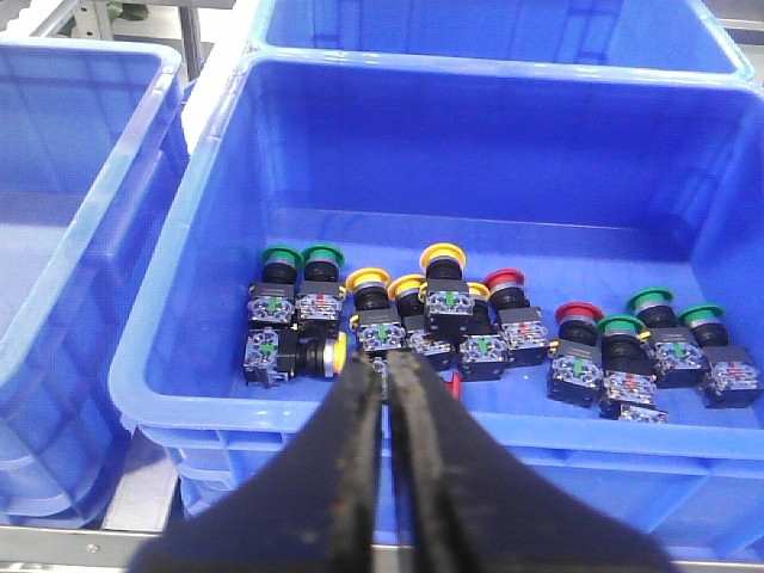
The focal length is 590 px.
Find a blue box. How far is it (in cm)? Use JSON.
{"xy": [657, 35], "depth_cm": 63.8}
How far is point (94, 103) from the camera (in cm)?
48.9
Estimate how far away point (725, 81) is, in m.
0.476
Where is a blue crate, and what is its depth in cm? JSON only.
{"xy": [93, 146], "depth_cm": 51.9}
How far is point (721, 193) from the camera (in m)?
0.512
